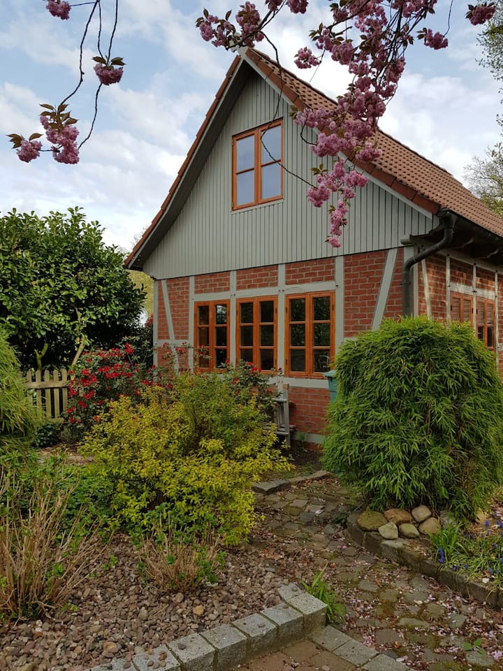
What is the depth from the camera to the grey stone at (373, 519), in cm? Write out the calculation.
Opposite edges: (357, 520), (386, 520)
True size across the view ≈ 25.3 cm
Size in pixels = 386 - 357 = 29 px
Focal length ≈ 500 px
Distance from the camera = focal length · true size / size in pixels = 500 · 25.3 / 29 = 436.2 cm
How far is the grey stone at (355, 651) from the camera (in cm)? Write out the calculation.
Opposite edges: (334, 651), (376, 654)
True size across the view ≈ 22.3 cm
Size in pixels = √((376 - 334)² + (654 - 651)²) = 42 px
Distance from the camera = focal length · true size / size in pixels = 500 · 22.3 / 42 = 265.5 cm
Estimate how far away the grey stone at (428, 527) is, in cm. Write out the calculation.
Opposite edges: (420, 533), (438, 520)
True size across the view ≈ 18.5 cm
Size in pixels = √((438 - 420)² + (533 - 520)²) = 22 px
Distance from the camera = focal length · true size / size in pixels = 500 · 18.5 / 22 = 420.5 cm
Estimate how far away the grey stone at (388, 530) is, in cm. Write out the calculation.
Opposite edges: (378, 531), (398, 531)
True size across the view ≈ 16.8 cm
Size in pixels = 398 - 378 = 20 px
Distance from the camera = focal length · true size / size in pixels = 500 · 16.8 / 20 = 420.0 cm
